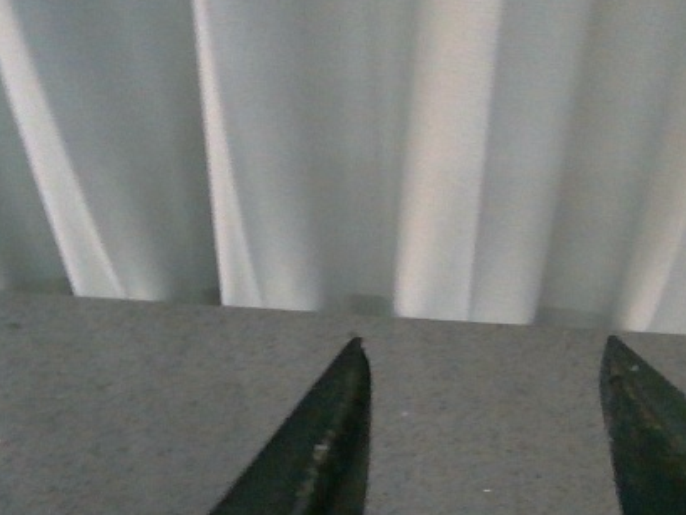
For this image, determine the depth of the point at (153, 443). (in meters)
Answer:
The point at (153, 443) is at a depth of 0.491 m.
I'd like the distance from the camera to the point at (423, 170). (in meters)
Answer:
As far as I can tell, the point at (423, 170) is 0.491 m from the camera.
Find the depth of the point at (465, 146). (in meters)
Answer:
The point at (465, 146) sits 0.460 m from the camera.
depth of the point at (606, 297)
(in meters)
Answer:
The distance between the lens and the point at (606, 297) is 0.573 m.
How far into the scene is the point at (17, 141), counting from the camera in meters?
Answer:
The range from the camera to the point at (17, 141) is 0.557 m.
